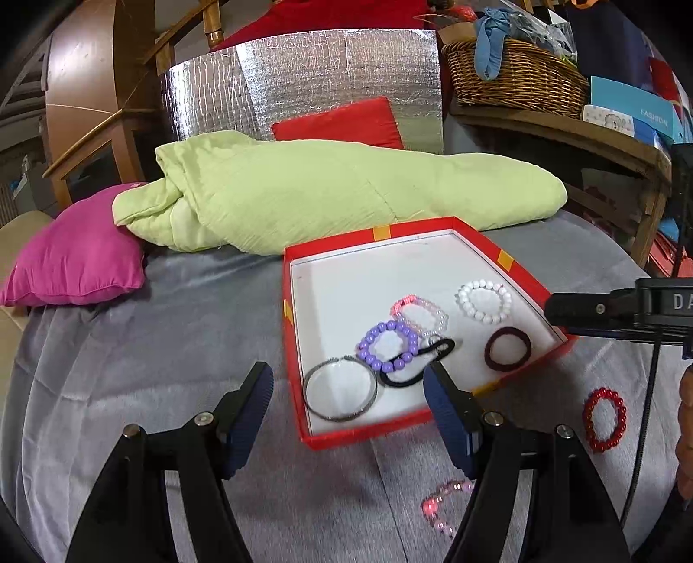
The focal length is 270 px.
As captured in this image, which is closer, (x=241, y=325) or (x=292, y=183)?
(x=241, y=325)

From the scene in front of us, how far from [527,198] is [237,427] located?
0.527 metres

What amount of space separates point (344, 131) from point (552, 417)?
89.4cm

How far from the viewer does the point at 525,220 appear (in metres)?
0.407

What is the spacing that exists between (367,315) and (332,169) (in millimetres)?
217

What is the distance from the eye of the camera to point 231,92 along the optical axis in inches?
25.31

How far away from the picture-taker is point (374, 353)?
0.238m

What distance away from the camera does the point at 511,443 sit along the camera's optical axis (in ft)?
0.192

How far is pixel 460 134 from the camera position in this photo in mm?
883

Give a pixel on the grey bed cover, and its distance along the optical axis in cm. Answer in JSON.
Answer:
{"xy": [151, 346], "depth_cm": 28.3}

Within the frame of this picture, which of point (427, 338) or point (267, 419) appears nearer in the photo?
point (267, 419)

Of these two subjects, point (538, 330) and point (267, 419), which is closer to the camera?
point (267, 419)

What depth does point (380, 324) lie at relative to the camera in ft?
0.831

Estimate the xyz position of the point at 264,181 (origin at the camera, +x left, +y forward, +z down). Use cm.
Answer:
(11.3, 33.4, -16.1)

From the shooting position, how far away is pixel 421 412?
164mm

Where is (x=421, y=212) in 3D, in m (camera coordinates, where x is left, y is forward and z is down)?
(-0.116, 0.385, -0.129)

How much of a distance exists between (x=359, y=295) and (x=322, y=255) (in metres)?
0.101

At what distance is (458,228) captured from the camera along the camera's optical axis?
14.75 inches

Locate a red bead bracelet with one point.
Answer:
[604, 420]
